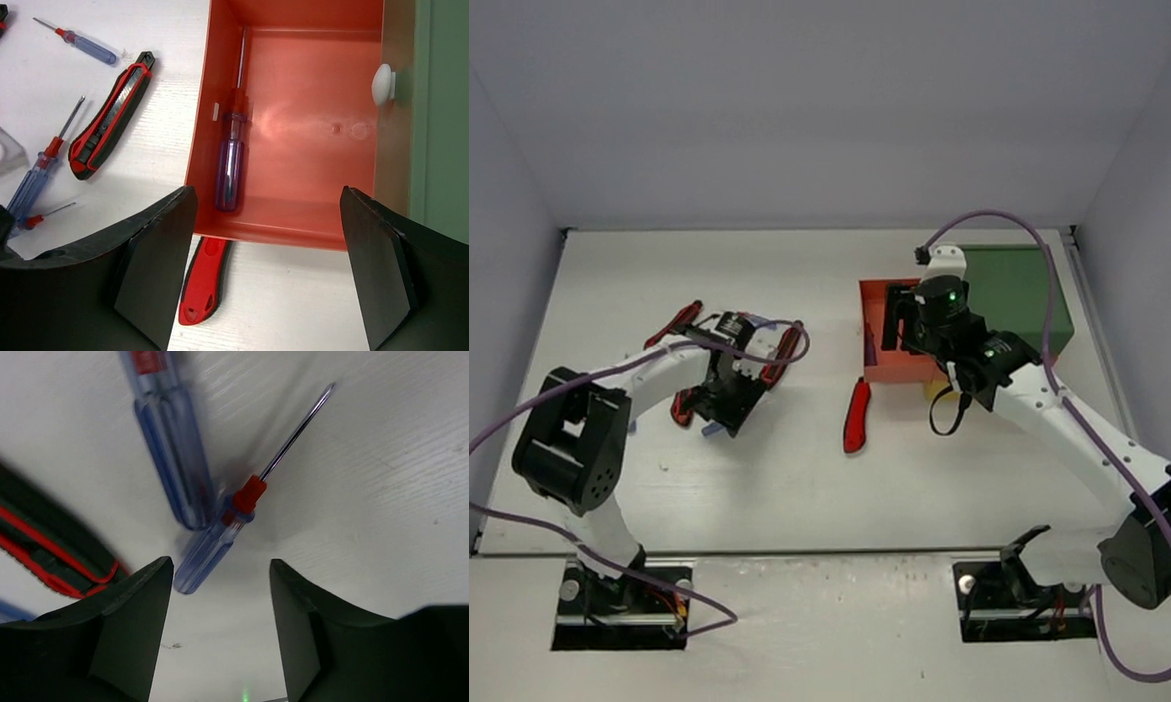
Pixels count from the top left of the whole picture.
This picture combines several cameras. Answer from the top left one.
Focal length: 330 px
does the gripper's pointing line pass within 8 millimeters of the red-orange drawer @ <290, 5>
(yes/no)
no
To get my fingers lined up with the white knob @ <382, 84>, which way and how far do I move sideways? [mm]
About 56 millimeters right, I think.
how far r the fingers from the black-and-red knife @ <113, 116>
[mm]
I'd put it at 279 millimeters.
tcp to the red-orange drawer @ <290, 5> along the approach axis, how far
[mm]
About 172 millimeters along the axis.
